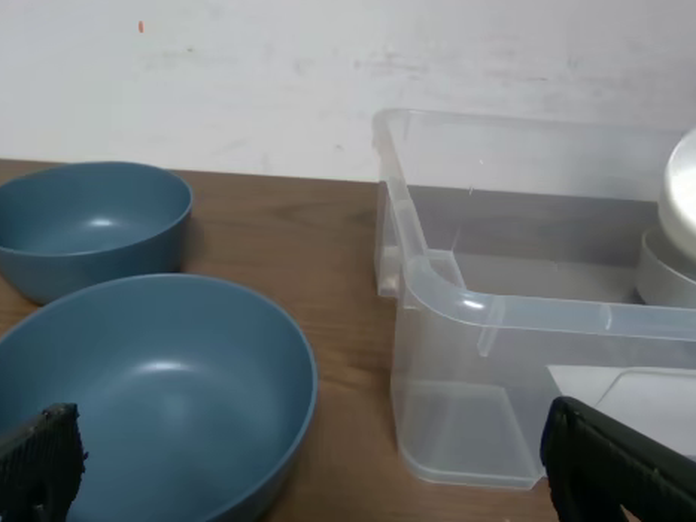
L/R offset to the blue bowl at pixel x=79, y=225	left: 0.214 metres
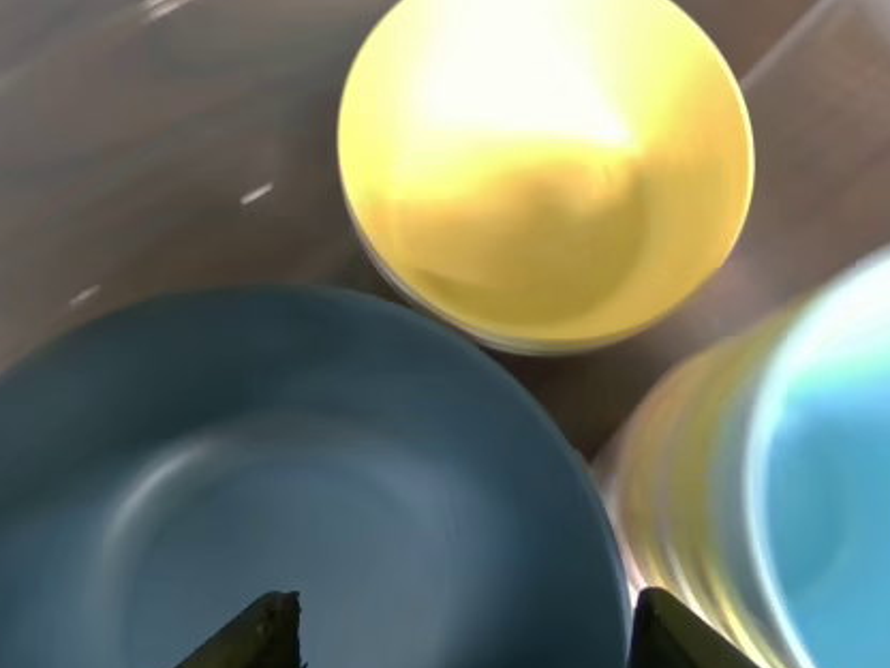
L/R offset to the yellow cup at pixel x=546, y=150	right: 0.033 metres
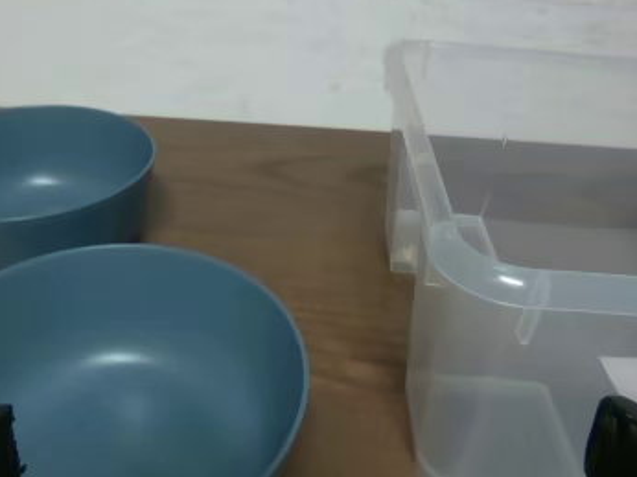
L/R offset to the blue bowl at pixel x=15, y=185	left: 0.214 metres
